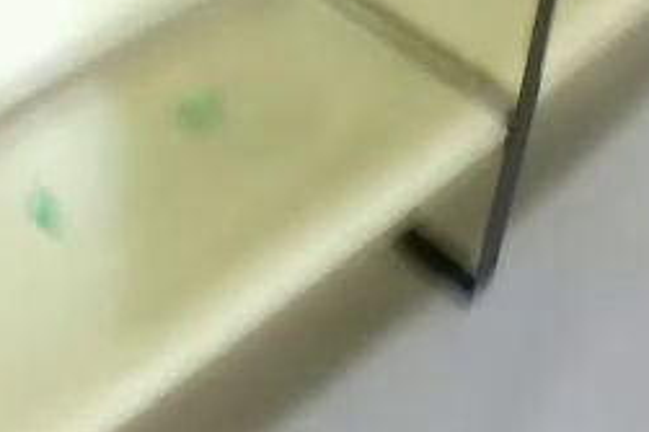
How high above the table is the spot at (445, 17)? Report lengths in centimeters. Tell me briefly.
Measured up from the table, the spot at (445, 17) is at 16.3 cm.
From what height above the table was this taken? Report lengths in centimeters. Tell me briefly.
The lens's height over the table is 50.8 cm.
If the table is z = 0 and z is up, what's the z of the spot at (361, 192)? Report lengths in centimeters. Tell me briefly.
Measured up from the table, the spot at (361, 192) is at 16.2 cm.
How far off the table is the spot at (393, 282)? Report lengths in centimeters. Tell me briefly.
The spot at (393, 282) is 0.0 cm above the table.
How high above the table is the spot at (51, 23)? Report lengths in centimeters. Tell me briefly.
Measured up from the table, the spot at (51, 23) is at 34.7 cm.
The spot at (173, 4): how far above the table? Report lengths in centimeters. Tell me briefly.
Relative to the table, the height of the spot at (173, 4) is 34.2 cm.
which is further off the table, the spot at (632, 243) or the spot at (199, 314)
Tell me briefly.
Of the spot at (632, 243) and the spot at (199, 314), the spot at (199, 314) is higher.
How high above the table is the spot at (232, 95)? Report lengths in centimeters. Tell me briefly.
The spot at (232, 95) is 16.1 cm above the table.
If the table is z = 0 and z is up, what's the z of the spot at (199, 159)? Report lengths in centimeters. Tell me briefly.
The spot at (199, 159) is 16.1 cm above the table.
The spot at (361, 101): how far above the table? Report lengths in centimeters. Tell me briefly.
Relative to the table, the height of the spot at (361, 101) is 16.2 cm.
